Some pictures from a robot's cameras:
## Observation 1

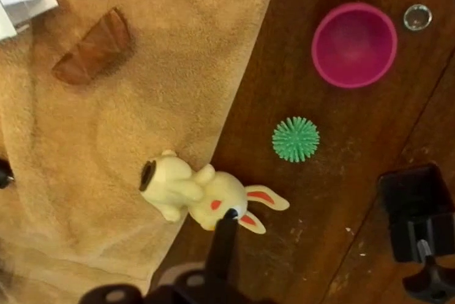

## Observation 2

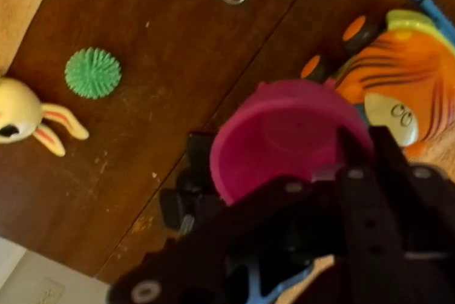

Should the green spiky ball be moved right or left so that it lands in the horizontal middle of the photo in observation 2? right
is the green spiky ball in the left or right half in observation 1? right
